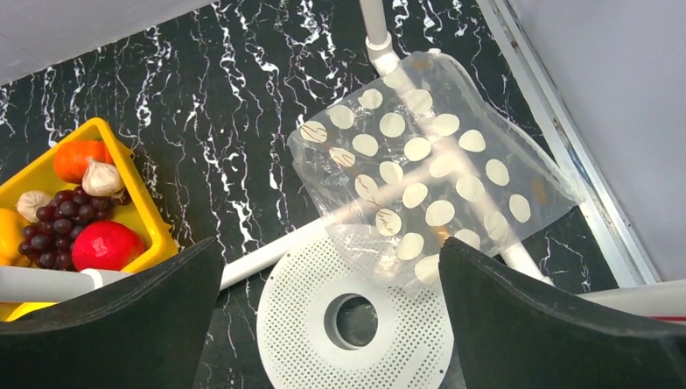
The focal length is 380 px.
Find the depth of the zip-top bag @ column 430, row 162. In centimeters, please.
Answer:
39.8 centimeters
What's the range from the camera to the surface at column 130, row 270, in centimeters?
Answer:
44.8 centimeters
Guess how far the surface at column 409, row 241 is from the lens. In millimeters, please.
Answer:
365 millimeters
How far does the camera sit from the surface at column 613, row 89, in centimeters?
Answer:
41.5 centimeters
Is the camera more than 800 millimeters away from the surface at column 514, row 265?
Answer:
no
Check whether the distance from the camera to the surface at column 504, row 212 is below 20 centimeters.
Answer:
no
